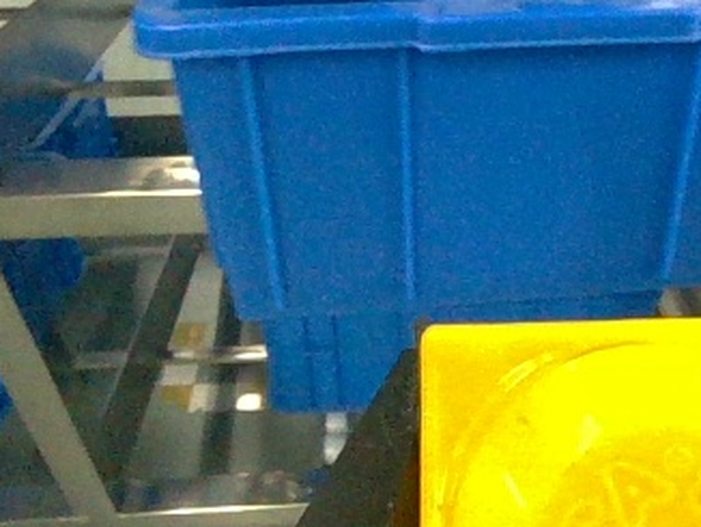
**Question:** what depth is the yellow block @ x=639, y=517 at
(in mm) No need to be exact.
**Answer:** 61

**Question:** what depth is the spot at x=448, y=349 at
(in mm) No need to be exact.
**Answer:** 77

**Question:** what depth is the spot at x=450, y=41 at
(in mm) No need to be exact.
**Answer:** 358

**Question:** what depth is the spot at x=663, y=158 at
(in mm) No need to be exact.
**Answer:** 407

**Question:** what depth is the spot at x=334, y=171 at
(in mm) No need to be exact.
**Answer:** 411

